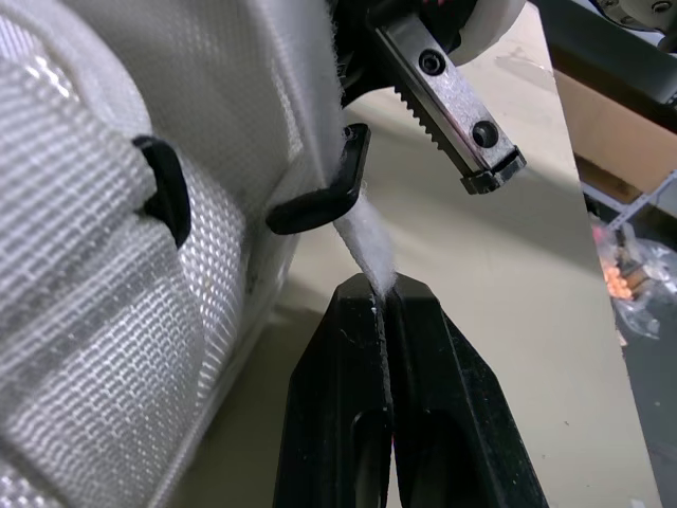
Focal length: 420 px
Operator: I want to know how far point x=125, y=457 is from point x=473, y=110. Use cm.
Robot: ~9.8 cm
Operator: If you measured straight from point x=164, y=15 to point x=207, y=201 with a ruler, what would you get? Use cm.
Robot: ~2.8 cm
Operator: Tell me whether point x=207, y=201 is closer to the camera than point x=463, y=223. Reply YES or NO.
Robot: YES
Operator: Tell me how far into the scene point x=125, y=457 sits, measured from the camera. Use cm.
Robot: ~6.0 cm
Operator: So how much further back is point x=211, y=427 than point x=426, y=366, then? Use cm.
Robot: ~2.2 cm
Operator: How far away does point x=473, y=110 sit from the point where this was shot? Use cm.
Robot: ~9.9 cm
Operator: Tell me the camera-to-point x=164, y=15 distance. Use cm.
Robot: ~6.2 cm
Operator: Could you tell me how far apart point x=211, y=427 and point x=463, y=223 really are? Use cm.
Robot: ~13.0 cm
